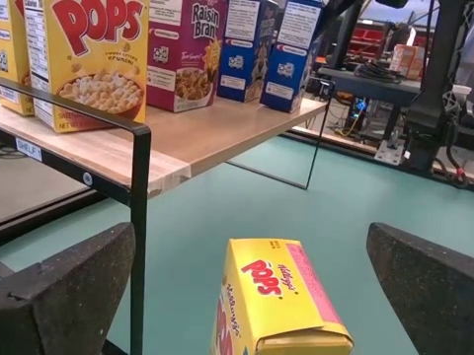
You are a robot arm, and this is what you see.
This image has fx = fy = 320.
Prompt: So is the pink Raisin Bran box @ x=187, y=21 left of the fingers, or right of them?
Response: Left

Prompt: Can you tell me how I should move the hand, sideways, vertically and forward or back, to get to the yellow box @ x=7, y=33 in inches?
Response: 6.5 inches to the left / 3.1 inches up / 5.9 inches forward

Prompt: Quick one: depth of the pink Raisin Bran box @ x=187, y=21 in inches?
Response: 11.1 inches

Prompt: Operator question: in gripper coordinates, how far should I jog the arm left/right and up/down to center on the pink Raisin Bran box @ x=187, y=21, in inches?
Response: 1.7 inches to the left / 3.7 inches up

